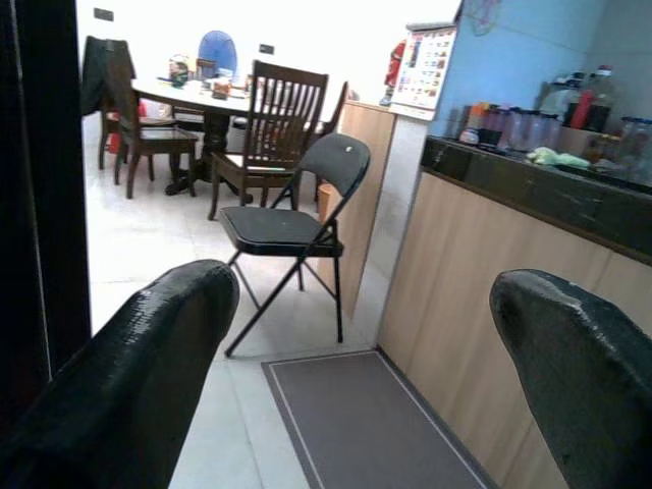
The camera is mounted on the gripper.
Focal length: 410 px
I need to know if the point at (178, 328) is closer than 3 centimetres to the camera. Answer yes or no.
No.
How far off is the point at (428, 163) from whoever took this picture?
127.1 centimetres.
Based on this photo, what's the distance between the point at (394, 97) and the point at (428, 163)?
32.5 centimetres.
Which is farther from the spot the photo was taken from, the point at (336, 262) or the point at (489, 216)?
The point at (336, 262).
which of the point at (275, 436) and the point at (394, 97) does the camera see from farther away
The point at (394, 97).
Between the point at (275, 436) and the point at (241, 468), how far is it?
12.5 centimetres.
